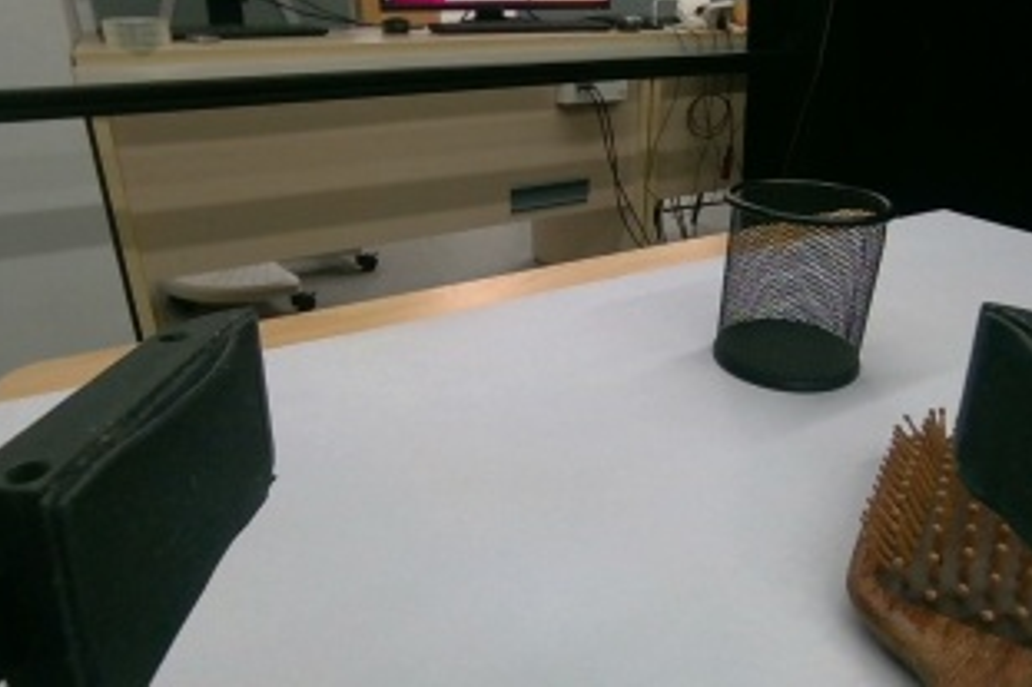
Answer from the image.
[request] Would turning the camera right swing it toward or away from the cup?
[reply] toward
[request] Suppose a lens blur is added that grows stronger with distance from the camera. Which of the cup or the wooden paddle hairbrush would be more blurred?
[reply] the cup
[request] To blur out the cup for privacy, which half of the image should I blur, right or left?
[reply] right
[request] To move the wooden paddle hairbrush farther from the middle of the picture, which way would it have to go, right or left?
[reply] right
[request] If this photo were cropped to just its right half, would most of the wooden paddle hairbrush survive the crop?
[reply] yes
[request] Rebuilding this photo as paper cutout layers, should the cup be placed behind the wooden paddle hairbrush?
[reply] yes
